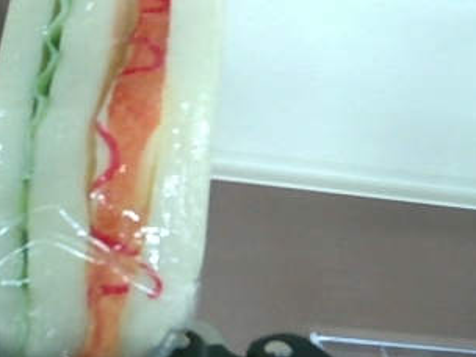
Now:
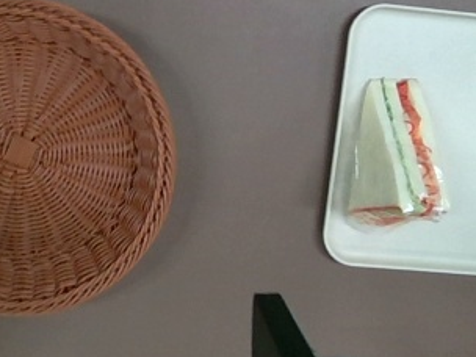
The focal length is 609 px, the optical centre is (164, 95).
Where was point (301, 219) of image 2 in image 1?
hidden
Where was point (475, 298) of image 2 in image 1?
[394, 230]
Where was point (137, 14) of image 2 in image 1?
out of view
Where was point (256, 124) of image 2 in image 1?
out of view
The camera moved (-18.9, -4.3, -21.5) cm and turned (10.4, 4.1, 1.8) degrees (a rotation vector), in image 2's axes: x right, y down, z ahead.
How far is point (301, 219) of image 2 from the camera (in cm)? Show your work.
In image 1: hidden, so can't triangulate
Depth: about 62.4 cm
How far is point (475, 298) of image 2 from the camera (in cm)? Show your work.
In image 1: (394, 230)
Lens distortion: small
Without the rotation = (394, 230) rotated by (-10.4, -4.1, -1.8) degrees = (363, 340)
Shift in x = 363 - 475 = -112 px
Pixels from centre = 363 - 164 = 199 px
Depth = (focal length * move right - pixels from centre * move ahead) / shift = (609 * (-18.9) - 199 * (-21.5)) / (-112) = (-11510.1 - (-4278.5)) / (-112) = -7231.6 / (-112) = 64.6 cm
